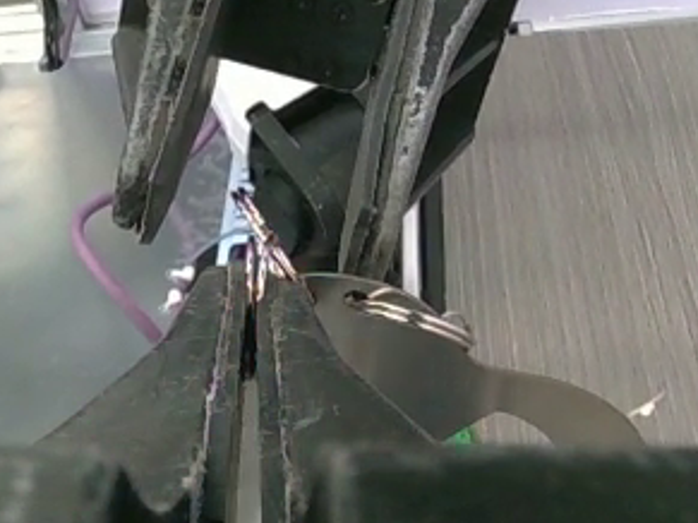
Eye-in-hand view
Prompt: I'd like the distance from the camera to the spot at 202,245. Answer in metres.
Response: 0.608m

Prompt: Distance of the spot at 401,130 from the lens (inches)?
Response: 6.5in

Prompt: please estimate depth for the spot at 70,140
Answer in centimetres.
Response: 69.3cm

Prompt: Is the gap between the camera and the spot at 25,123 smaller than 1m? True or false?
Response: true

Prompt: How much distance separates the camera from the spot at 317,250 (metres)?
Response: 0.445m

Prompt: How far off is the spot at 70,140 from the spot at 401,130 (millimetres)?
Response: 576mm

